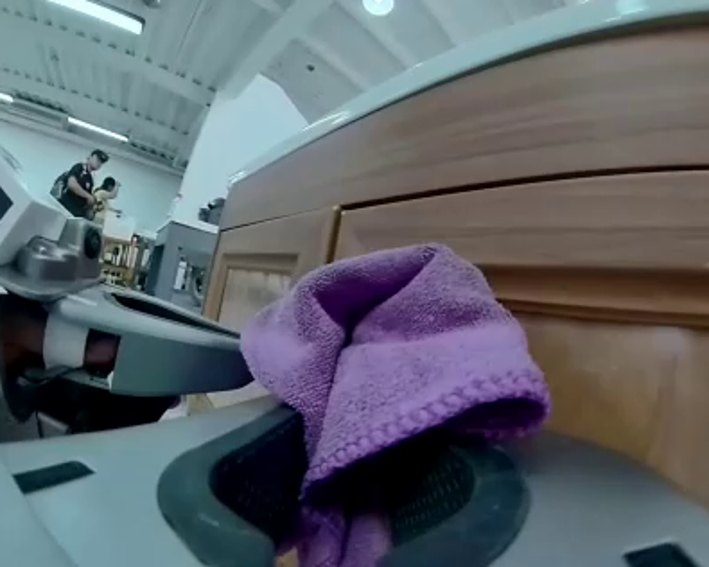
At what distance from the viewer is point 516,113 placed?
100mm

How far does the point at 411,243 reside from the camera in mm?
133

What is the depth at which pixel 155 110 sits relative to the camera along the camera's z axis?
3.24m

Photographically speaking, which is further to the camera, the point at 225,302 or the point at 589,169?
the point at 225,302

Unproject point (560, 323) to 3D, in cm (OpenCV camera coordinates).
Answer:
(7.5, 1.6, 8.6)

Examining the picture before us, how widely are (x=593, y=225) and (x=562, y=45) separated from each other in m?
0.09

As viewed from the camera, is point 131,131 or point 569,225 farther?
point 131,131

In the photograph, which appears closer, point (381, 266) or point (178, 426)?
point (178, 426)

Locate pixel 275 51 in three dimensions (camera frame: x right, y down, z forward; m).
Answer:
(-0.729, -2.144, 1.936)

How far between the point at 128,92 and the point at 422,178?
5.11 meters

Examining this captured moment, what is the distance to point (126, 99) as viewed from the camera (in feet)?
9.50

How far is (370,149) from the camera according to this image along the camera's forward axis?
0.17 meters

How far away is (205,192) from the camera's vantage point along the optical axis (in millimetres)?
2826

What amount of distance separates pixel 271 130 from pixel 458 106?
168.12 inches

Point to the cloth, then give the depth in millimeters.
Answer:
[395, 372], 79 millimeters

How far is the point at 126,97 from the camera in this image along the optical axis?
2.85 m

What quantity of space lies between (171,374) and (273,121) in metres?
4.41

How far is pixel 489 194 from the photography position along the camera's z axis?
0.11 meters
